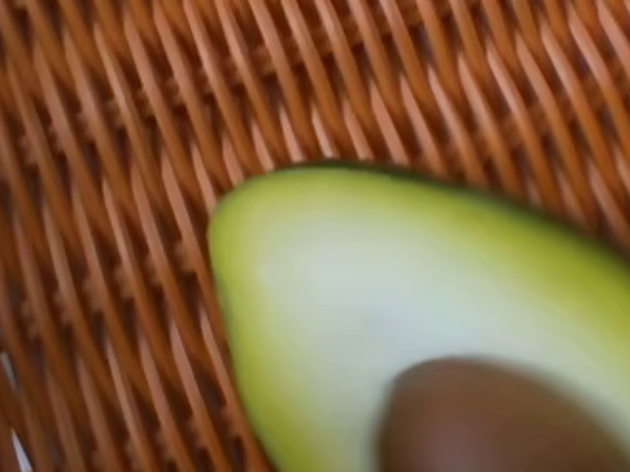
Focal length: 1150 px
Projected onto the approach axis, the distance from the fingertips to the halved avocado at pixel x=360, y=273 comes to 1.1 in.
